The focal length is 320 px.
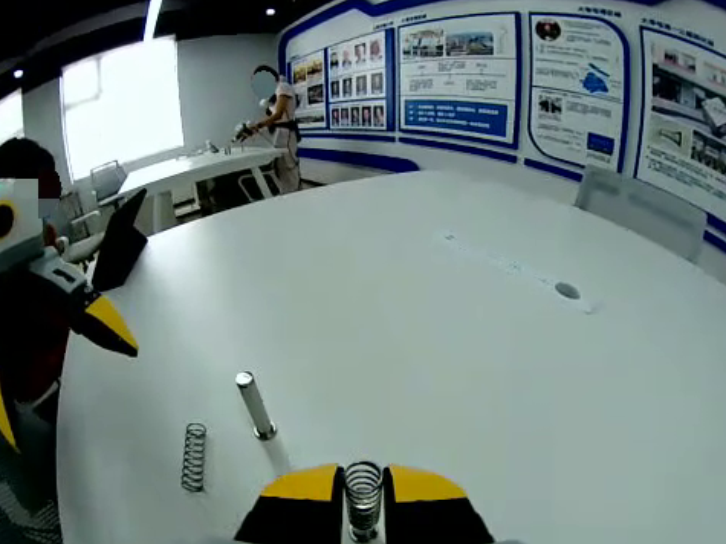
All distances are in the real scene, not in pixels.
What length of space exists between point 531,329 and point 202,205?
368.7 cm

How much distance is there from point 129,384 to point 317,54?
4213 millimetres

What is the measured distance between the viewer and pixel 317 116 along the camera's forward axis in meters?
3.788

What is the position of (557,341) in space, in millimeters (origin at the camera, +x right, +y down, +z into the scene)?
(203, 67, 287)

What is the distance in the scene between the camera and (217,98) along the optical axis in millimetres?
3754

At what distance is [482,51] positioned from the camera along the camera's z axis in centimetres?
184.2

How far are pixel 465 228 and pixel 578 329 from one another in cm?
30.8

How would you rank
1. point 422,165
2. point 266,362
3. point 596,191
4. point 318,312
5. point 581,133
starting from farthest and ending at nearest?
point 422,165 > point 581,133 > point 596,191 > point 318,312 > point 266,362

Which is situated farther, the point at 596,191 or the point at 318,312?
the point at 596,191

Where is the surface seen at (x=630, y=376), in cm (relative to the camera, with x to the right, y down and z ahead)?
(27.3, 9.5, 23.1)

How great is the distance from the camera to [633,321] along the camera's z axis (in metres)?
0.311

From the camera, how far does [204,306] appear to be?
0.357m

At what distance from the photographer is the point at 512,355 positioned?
0.272 meters

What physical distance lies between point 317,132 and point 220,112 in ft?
4.864

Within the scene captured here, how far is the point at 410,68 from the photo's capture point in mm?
2422

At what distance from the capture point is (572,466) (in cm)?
16.2

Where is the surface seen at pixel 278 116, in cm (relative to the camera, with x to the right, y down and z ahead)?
(-62.7, -119.3, 219.1)

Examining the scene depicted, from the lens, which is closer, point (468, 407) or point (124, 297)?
point (468, 407)

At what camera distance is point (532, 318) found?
32.3 centimetres

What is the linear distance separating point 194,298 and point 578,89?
7.261 feet

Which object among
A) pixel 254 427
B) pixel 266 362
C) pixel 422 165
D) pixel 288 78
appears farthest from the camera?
pixel 288 78

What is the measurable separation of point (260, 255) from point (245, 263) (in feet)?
0.094

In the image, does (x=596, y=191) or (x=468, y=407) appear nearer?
(x=468, y=407)
